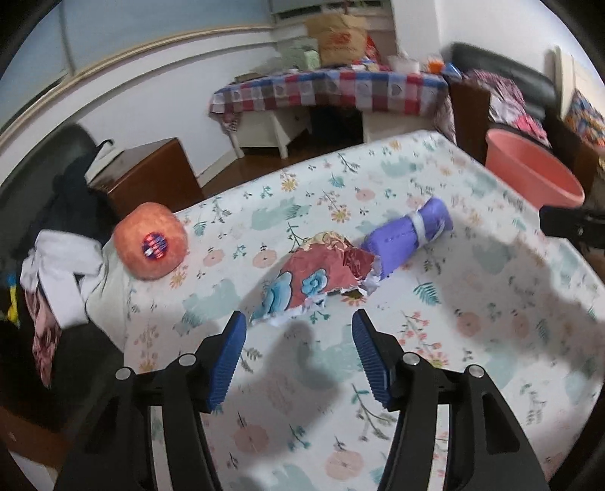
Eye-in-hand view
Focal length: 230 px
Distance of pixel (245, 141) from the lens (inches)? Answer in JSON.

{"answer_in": 56.6}

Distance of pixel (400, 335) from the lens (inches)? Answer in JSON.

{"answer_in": 6.0}

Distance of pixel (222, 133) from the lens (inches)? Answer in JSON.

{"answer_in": 54.0}

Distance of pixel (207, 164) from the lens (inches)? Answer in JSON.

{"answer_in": 53.5}

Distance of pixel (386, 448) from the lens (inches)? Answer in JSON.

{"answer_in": 4.0}

